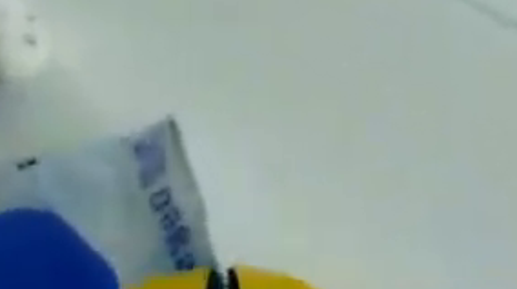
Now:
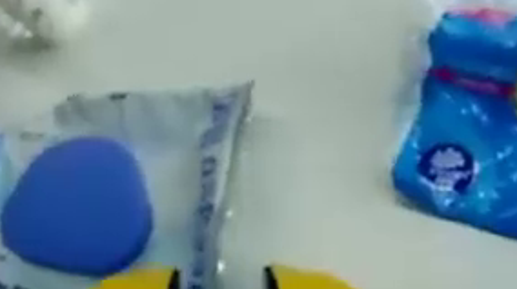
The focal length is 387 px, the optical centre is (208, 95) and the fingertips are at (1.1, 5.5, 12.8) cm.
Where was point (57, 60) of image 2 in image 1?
out of view
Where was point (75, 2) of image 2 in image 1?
[33, 42]
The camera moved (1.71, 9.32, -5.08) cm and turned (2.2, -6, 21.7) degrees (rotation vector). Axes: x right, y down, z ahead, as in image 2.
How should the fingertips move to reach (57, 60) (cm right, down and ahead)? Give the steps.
Same point in image 1: out of view, so can't triangulate
Estimated depth ≈ 29.4 cm
Right of the camera ≈ -12.2 cm
Down from the camera ≈ -2.8 cm
From the fingertips = (right, down, depth) − fingertips = (-12.2, -2.8, 29.4) − (1.1, 5.5, 12.8) = (-13.3, -8.3, 16.6) cm
Between the fingers? no
